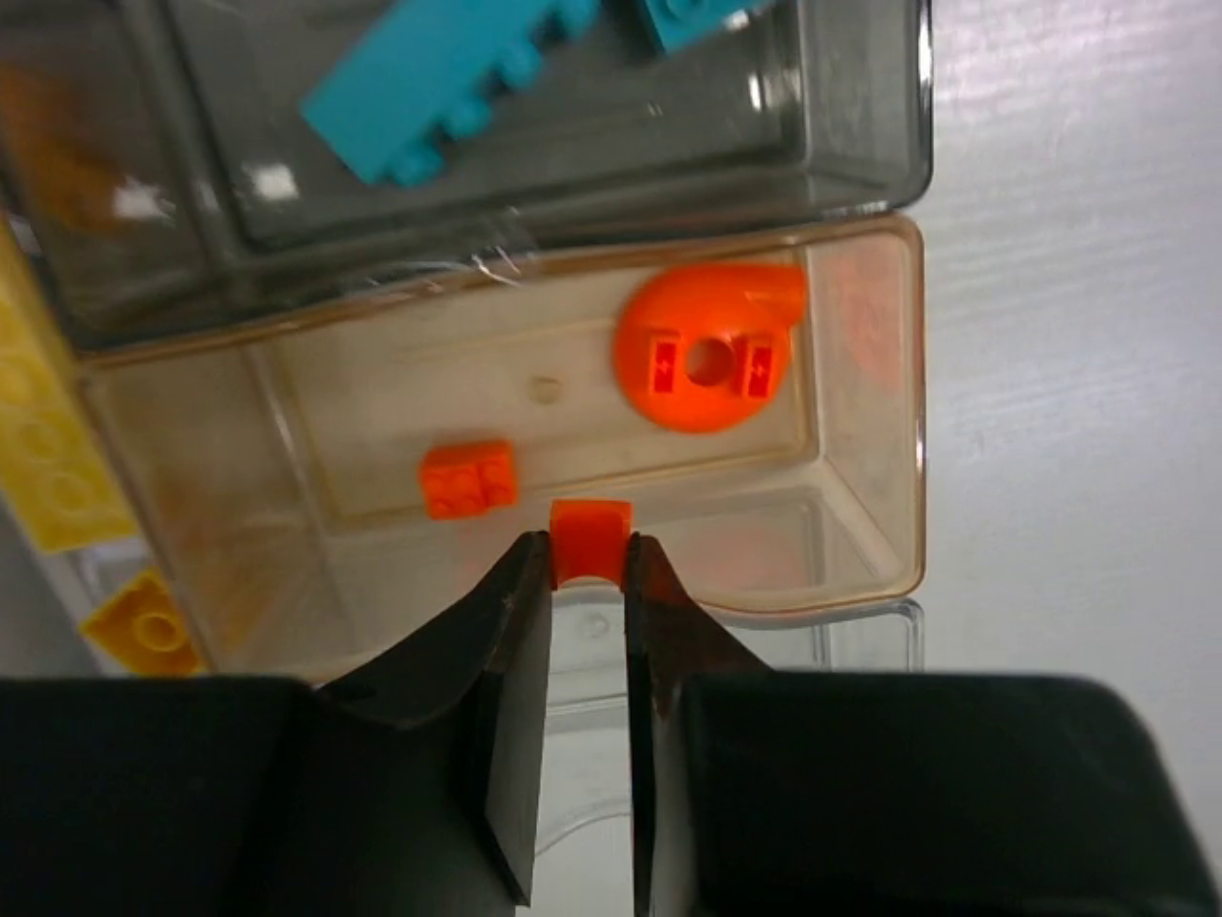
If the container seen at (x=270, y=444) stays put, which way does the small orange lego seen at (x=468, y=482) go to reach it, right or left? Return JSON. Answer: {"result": "left"}
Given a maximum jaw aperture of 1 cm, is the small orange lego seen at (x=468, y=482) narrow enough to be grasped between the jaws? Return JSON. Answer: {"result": false}
